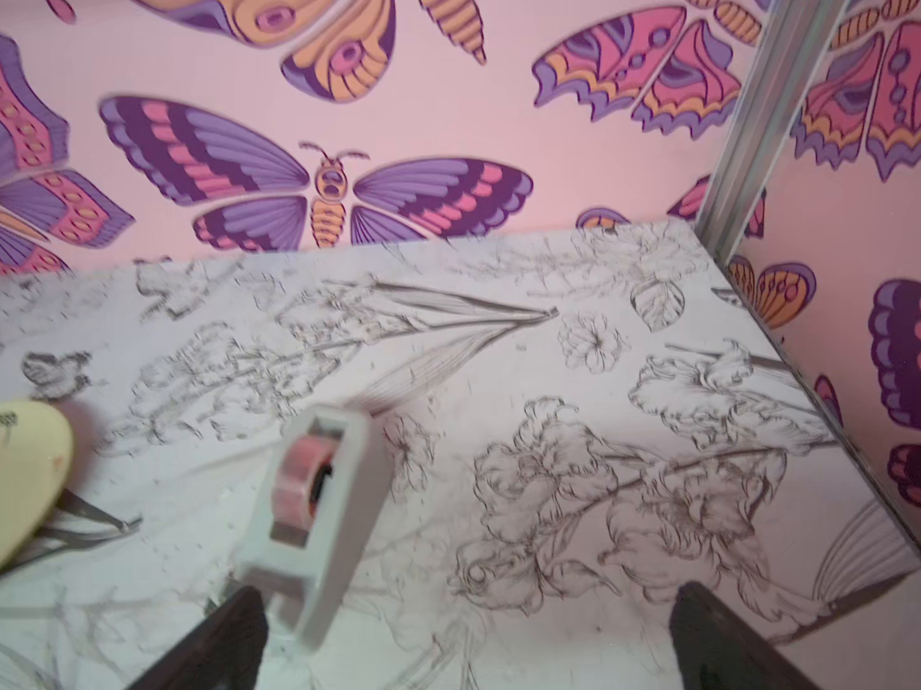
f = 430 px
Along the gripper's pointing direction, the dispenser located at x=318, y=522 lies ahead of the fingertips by 11 centimeters.
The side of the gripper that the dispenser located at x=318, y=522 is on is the left.
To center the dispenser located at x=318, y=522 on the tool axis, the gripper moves 8 centimeters to the left and 8 centimeters down.
